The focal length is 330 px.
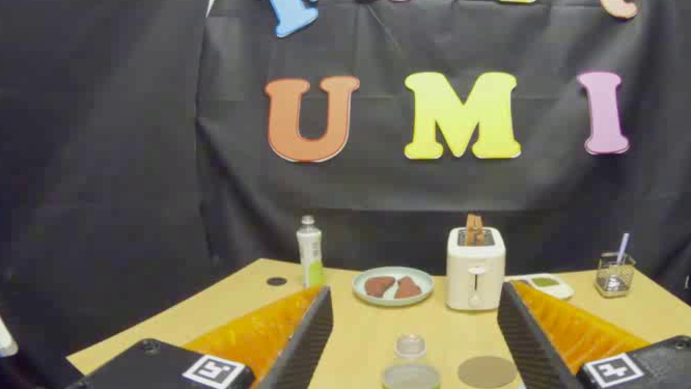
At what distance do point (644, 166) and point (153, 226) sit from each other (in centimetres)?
155.1

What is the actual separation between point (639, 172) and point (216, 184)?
4.572 feet

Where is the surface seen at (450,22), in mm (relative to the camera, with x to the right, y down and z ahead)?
(314, -630, 895)

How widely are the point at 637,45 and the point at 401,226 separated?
3.539 ft

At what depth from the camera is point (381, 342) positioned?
1.768 ft

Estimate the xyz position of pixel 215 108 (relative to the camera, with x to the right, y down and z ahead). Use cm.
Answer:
(-45.4, -31.1, 103.8)

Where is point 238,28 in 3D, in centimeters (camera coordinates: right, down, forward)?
(-42.9, -66.0, 103.2)

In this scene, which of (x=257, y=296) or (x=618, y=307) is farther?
(x=257, y=296)

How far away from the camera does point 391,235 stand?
974 millimetres

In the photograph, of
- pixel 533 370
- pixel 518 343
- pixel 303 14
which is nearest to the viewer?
pixel 533 370

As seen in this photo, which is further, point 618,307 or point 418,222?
point 418,222

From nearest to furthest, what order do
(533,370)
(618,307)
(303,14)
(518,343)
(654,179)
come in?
(533,370)
(518,343)
(618,307)
(654,179)
(303,14)

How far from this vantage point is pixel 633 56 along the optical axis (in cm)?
69.7

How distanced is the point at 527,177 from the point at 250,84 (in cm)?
95.1

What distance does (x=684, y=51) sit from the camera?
60.6 centimetres

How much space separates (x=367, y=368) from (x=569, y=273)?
68.6 centimetres

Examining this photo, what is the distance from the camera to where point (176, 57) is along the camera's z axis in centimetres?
93.6

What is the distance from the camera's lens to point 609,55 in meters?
0.74

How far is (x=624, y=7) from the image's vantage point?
68.3 cm

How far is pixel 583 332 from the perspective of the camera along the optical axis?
0.09 meters

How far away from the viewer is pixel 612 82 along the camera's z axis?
745mm

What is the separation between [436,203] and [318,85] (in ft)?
1.84

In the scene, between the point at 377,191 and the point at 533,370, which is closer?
the point at 533,370
